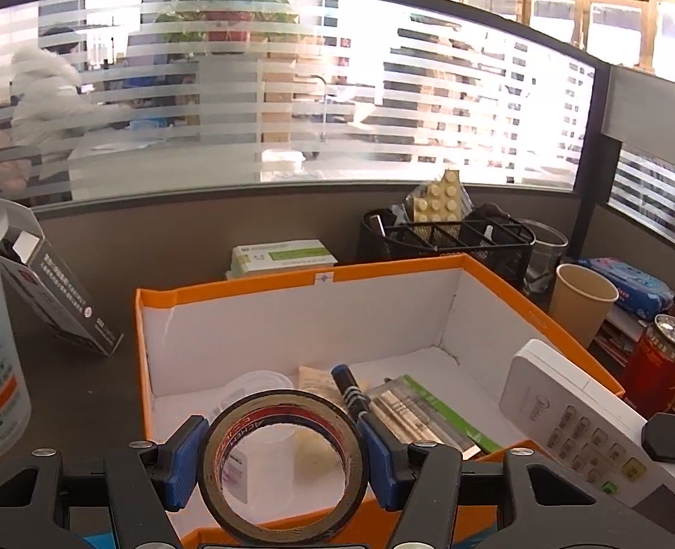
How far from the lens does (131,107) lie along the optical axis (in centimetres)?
34.6

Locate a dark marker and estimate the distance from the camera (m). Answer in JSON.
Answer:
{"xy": [352, 385], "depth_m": 0.315}

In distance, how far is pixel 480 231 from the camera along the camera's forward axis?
510 millimetres

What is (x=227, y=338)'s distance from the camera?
32.8 centimetres

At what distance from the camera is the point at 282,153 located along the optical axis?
1.404ft

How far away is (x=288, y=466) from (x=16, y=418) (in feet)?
0.717

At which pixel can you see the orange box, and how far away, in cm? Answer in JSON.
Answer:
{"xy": [504, 301], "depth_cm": 35.2}

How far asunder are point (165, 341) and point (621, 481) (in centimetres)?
30.1

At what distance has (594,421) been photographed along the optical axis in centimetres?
15.1

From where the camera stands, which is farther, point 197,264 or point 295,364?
point 197,264

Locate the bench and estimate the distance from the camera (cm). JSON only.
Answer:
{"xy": [95, 382], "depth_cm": 33.8}

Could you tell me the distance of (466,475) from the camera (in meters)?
0.089

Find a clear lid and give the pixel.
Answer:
(261, 385)

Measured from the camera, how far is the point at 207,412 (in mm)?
328

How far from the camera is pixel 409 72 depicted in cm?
43.9

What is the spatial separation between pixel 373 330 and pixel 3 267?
1.049ft

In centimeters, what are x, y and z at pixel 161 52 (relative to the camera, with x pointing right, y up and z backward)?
(-14.8, 20.1, -33.4)

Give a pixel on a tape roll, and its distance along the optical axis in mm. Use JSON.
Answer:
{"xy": [283, 468], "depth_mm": 287}

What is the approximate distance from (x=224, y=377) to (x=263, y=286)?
88 mm

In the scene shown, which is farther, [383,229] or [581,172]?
[581,172]

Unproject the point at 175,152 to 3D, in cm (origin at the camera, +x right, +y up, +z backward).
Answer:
(-14.7, 11.7, -38.2)

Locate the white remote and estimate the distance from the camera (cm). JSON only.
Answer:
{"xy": [610, 444], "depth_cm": 14.6}
